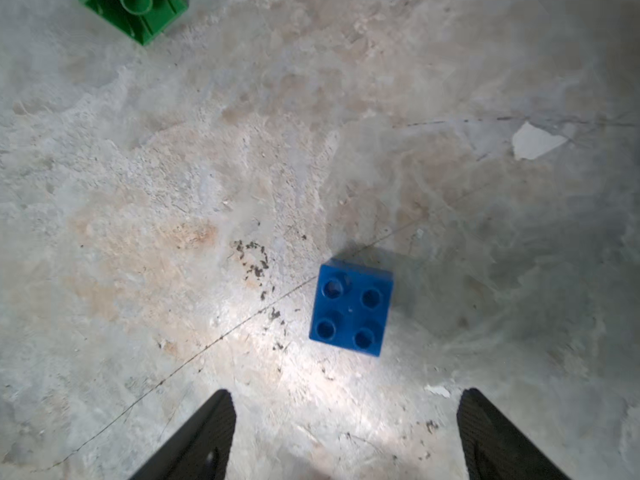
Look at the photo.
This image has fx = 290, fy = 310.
Q1. The small blue brick at (353, 293) or the dark green lego brick at (142, 9) — which is the hand nearer to?
A1. the small blue brick

